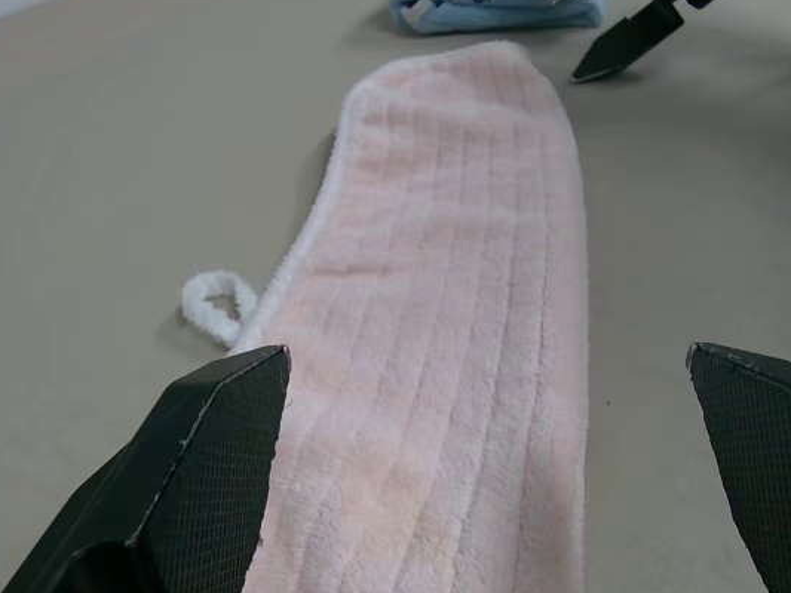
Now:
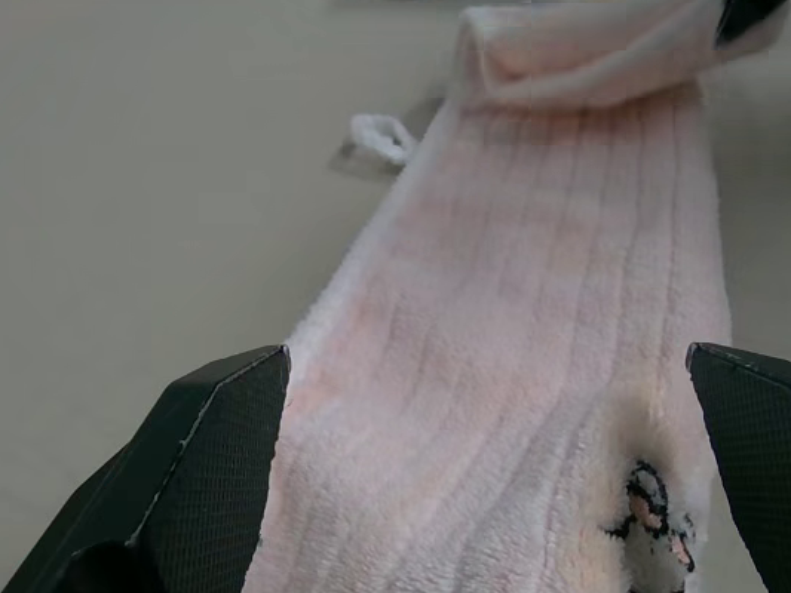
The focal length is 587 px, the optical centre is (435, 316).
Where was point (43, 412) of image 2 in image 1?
[57, 407]
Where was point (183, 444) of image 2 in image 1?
on the gripper
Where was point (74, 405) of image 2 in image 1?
[84, 402]
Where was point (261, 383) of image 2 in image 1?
on the gripper
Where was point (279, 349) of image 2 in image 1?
on the gripper
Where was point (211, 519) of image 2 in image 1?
on the gripper
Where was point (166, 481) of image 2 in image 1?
on the gripper
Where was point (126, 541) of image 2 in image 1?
on the gripper
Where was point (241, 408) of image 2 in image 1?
on the gripper
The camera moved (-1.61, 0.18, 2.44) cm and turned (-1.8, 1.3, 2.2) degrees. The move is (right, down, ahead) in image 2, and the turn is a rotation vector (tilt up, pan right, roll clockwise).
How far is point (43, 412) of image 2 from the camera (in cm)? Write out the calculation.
Same point in image 1: (57, 407)
Lens distortion: small
Corrected for the turn = (57, 407) rotated by (1.8, -1.3, -2.2) degrees = (43, 404)
Shift in y = 404 - 412 = -8 px, too small to triangulate
Estimated depth: about 16.3 cm
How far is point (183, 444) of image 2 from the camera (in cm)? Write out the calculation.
Same point in image 1: it moves with the camera, so can't triangulate
Estimated depth: about 6.5 cm
